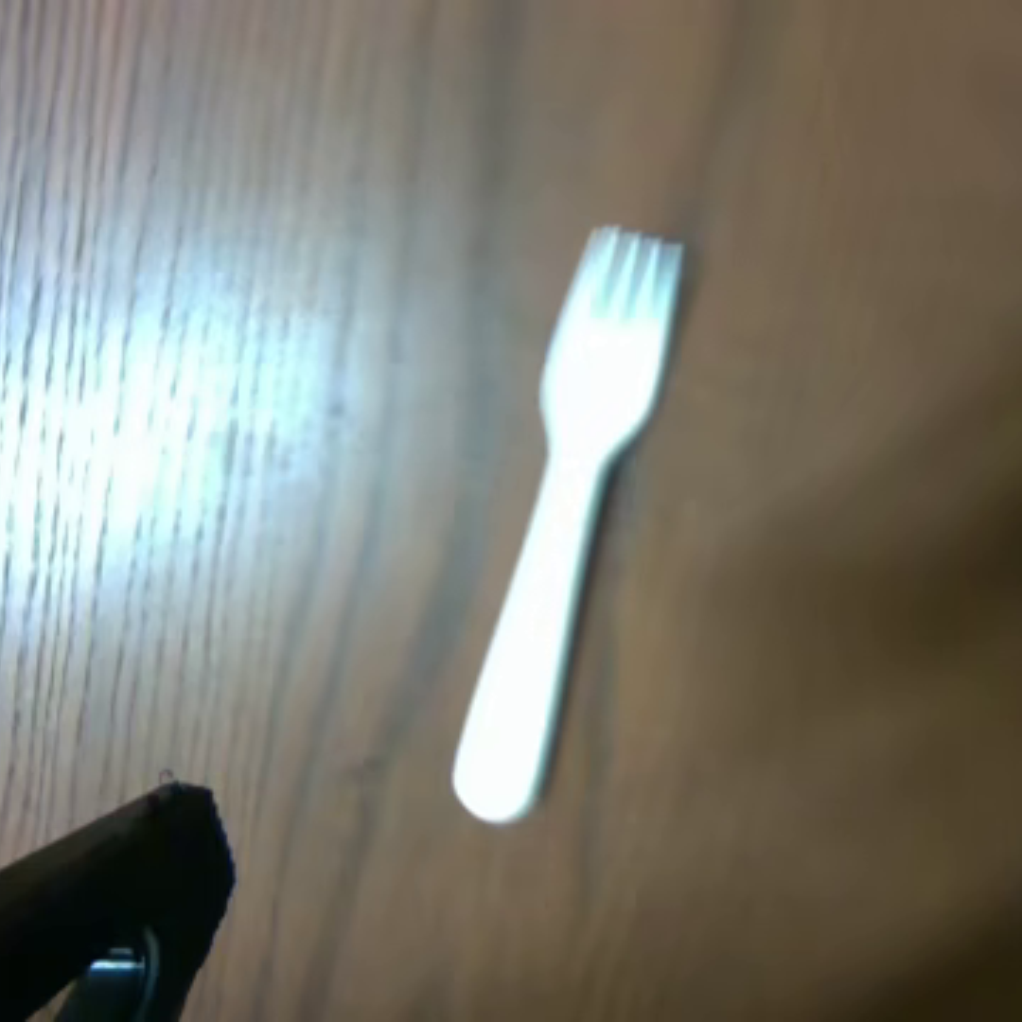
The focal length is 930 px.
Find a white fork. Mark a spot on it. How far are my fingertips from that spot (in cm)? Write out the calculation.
Where the fingertips would meet: pixel (633, 839), depth: about 9.5 cm
White fork: pixel (608, 353), depth: about 23.9 cm
Ahead = object depth - fingertip depth = 23.9 - 9.5 = 14.4 cm
Right of the fingertips: about -0.8 cm
Down from the fingertips: about -7.5 cm
Distance = sqrt(ahead^2 + right^2 + down^2) = sqrt(14.4^2 + (-0.8)^2 + (-7.5)^2) = 16.3 cm
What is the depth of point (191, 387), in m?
0.24
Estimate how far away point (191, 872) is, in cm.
9.5
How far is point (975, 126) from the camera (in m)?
0.24
